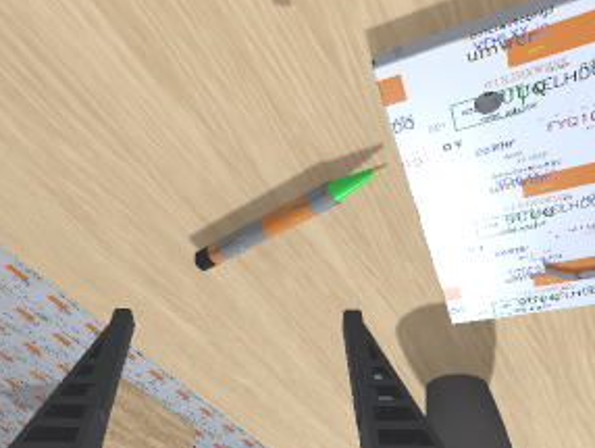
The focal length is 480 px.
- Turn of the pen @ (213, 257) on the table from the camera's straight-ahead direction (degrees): 49
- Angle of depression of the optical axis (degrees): 45
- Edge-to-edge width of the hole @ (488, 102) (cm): 0.9
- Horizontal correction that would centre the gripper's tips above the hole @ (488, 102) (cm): 8.7
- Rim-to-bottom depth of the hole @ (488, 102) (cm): 0.7
